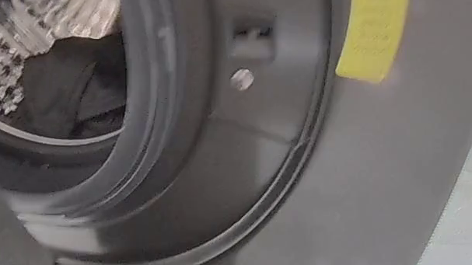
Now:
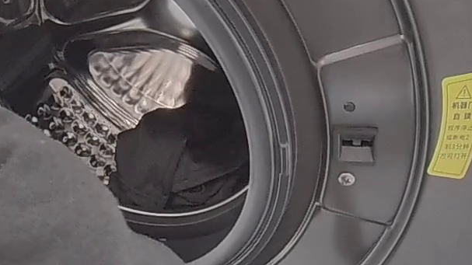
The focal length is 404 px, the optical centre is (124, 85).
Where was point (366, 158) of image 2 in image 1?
[264, 53]
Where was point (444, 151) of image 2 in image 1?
[357, 42]
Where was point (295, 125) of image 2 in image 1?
[180, 10]
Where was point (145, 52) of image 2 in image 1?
out of view
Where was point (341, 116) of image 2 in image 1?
out of view
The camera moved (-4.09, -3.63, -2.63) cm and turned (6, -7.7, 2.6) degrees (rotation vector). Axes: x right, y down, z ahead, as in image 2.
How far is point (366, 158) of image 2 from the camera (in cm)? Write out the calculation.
Match in image 1: (264, 53)
Lens distortion: too large to triangulate
Depth ≈ 18.2 cm
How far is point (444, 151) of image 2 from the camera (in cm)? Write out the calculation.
Match in image 1: (357, 42)
Lens distortion: too large to triangulate
Depth ≈ 15.4 cm
